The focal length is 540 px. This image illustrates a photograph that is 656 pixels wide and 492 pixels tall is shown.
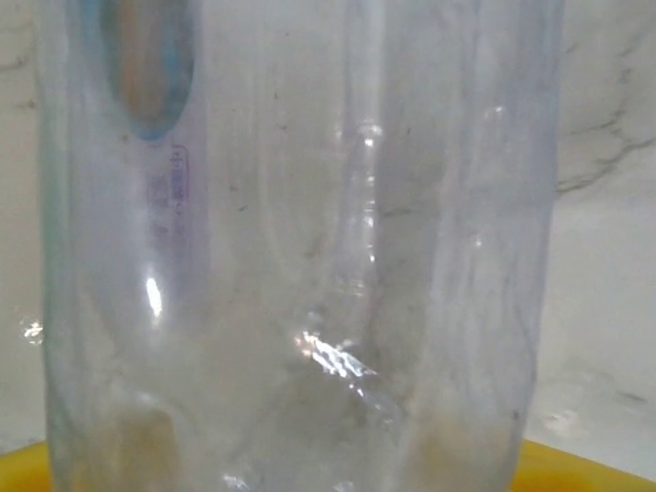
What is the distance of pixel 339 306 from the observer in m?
0.13

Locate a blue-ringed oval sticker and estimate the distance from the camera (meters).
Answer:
(138, 28), 0.126 meters

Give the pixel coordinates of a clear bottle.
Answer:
(296,257)

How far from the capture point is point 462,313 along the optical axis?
13.1 centimetres

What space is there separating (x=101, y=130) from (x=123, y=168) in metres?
0.01

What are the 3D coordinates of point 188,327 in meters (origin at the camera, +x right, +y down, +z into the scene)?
(-0.035, 0.020, 0.132)

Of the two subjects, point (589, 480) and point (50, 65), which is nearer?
point (589, 480)

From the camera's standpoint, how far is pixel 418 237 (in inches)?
5.11

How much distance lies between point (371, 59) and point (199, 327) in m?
0.08

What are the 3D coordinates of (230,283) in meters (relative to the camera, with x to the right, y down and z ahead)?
(-0.024, 0.009, 0.131)

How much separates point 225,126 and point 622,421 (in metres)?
0.12

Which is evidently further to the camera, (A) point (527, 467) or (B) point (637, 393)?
(B) point (637, 393)

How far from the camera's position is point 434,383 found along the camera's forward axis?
13.2 cm

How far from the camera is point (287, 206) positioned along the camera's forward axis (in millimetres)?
129

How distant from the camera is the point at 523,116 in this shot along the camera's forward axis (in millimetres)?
128

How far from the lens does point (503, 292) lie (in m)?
0.13

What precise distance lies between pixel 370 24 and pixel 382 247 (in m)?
0.05

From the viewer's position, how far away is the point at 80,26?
12.7 centimetres
